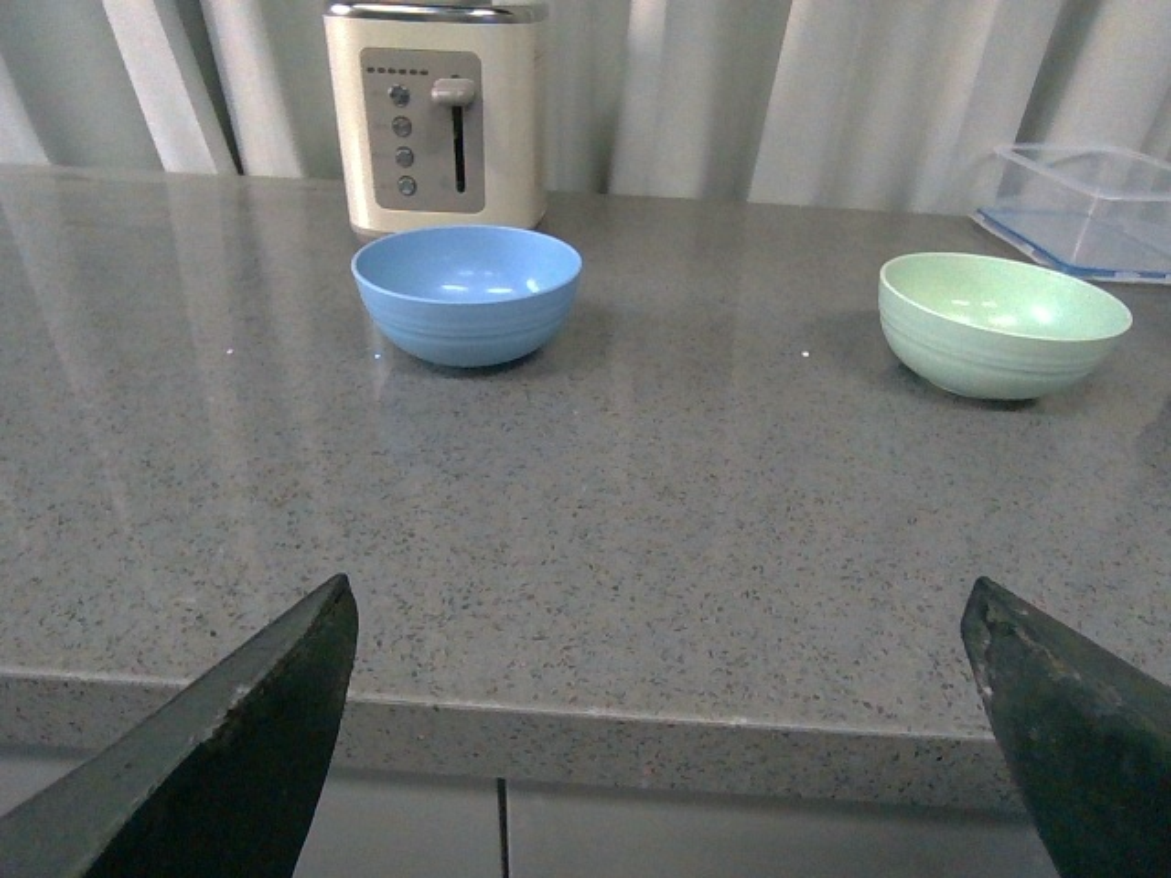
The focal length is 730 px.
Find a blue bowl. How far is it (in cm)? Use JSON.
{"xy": [482, 311], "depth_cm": 37.3}
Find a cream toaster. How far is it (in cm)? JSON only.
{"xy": [436, 81], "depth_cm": 50.5}
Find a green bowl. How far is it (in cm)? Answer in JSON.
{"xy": [957, 328], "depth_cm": 38.1}
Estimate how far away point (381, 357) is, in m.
0.439
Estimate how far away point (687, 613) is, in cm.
27.2
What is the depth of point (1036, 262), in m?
0.652
